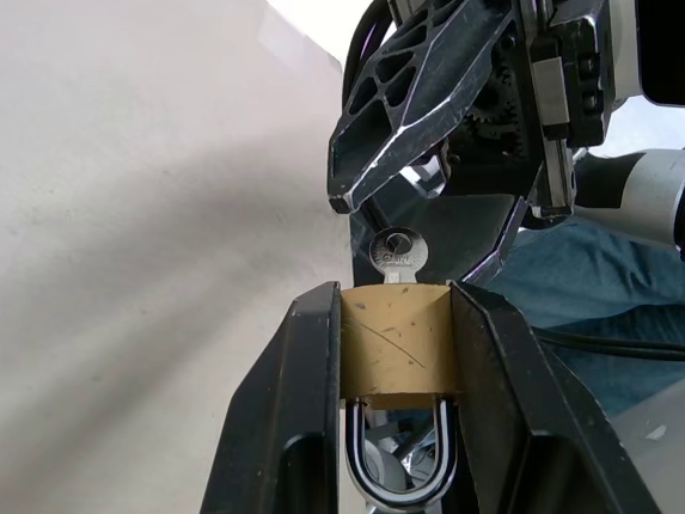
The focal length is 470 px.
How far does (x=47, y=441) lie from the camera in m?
0.167

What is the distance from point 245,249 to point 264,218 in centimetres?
4.0

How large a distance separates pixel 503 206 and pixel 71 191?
8.27 inches

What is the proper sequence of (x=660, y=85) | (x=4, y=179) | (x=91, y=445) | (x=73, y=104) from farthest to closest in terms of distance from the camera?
(x=73, y=104)
(x=4, y=179)
(x=91, y=445)
(x=660, y=85)

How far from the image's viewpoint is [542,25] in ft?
0.402

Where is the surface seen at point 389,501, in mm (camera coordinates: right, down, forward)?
(8, 42, 79)

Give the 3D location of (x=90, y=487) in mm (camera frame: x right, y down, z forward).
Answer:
(-91, 84, 167)

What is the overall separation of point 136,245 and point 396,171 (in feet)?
0.633

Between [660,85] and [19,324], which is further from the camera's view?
[19,324]

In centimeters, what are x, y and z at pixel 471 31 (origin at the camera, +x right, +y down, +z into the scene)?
(3.1, -5.4, 11.1)

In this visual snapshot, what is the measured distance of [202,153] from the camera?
328 mm

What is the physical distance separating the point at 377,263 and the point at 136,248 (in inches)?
6.71

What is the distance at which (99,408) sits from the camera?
18.6cm

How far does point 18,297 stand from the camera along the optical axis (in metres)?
0.190

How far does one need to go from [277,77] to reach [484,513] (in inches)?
18.96

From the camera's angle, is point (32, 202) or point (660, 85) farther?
point (32, 202)

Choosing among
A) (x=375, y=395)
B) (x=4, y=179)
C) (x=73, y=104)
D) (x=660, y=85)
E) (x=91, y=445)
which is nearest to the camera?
(x=375, y=395)

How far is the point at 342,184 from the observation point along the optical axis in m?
0.087

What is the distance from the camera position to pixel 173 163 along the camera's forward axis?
0.990 ft

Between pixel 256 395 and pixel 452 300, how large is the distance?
49 mm

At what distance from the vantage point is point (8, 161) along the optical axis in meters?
0.222

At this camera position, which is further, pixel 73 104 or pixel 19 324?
pixel 73 104

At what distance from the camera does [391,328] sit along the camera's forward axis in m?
0.094
